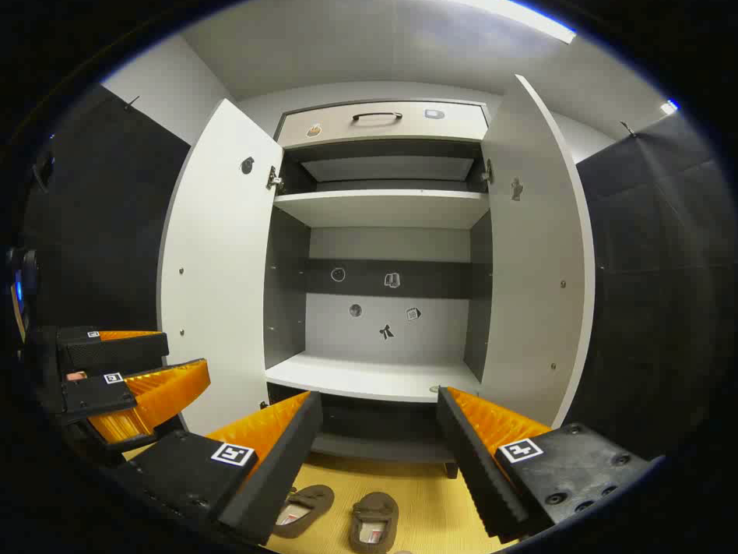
Prompt: i need the depth for point x=325, y=122
Use cm. No need to be exact.
Response: 49

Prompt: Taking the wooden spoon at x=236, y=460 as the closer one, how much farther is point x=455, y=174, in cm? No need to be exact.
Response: No wooden spoon in view

Prompt: distance between point x=370, y=326 and point x=407, y=217, in cm? No need to be exact.
Response: 37

